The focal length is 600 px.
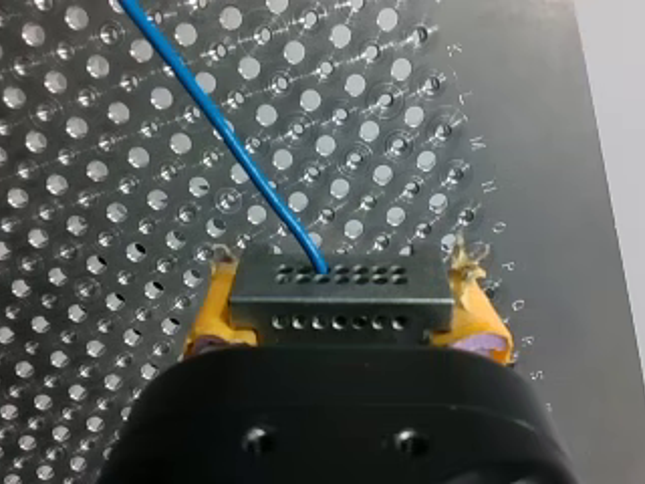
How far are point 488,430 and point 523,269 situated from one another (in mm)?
221

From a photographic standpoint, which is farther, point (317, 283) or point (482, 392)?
point (317, 283)

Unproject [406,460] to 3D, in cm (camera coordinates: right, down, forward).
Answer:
(1.0, 2.6, 7.1)

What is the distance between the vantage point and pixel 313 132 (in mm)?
266

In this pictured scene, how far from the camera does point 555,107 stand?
258 mm

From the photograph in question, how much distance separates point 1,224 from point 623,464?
0.33 metres

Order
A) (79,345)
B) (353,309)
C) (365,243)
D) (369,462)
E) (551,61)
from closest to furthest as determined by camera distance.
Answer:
(369,462), (353,309), (551,61), (365,243), (79,345)

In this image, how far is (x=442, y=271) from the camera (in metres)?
0.12

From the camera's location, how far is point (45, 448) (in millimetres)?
326

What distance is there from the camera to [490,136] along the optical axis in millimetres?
263

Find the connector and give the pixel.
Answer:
[337,275]

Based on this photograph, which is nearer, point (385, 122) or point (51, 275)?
point (385, 122)

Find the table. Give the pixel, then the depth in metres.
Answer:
(43, 303), 0.298 metres

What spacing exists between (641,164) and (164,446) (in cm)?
25.8

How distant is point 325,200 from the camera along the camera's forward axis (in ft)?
0.90

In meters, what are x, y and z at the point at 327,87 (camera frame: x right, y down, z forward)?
(0.002, -0.066, 0.259)

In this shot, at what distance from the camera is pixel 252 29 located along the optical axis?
9.97 inches

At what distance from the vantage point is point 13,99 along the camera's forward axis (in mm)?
267

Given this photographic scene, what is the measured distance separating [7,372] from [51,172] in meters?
0.11
